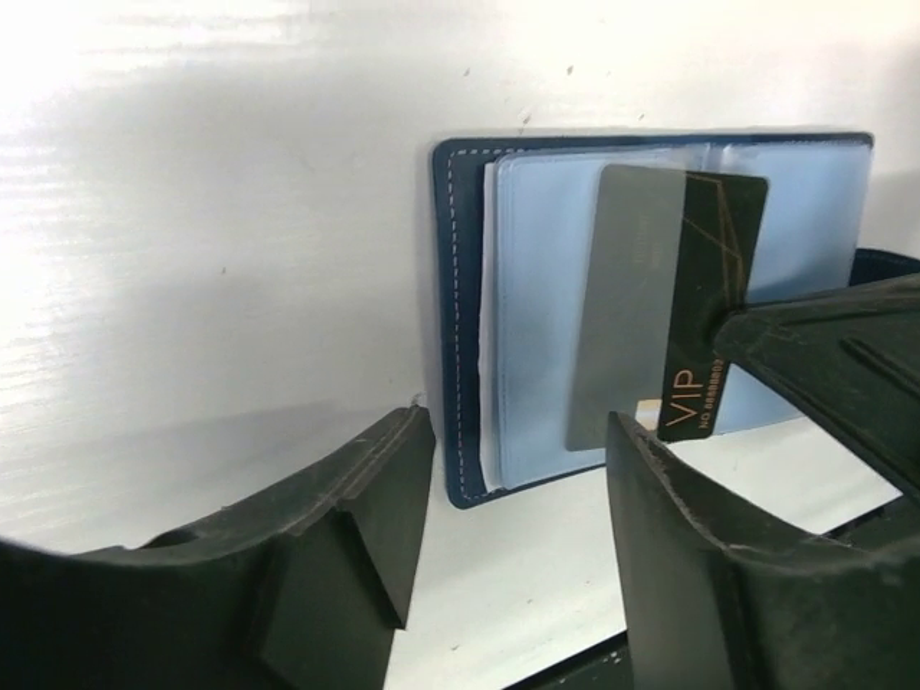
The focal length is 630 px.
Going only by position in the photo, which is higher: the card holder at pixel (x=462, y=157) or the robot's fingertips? The card holder at pixel (x=462, y=157).
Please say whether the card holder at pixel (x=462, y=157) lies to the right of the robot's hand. no
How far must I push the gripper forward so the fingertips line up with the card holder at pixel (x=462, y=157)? Approx. 1.9 inches.
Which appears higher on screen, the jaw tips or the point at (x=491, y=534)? The jaw tips.
